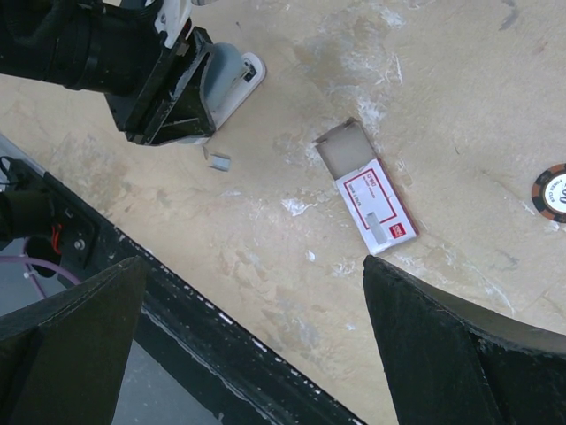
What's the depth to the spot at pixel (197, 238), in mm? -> Roughly 408 mm from the viewpoint.
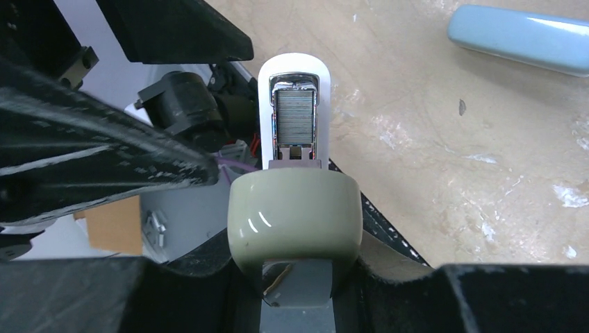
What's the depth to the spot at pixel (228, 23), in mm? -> Roughly 159 mm from the viewpoint.
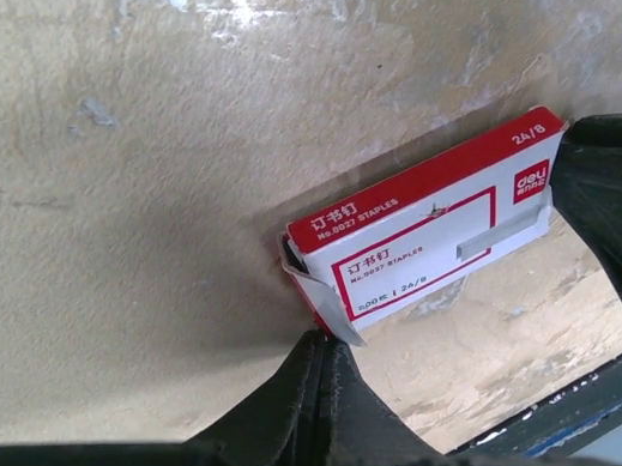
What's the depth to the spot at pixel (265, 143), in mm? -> Roughly 103 mm from the viewpoint.
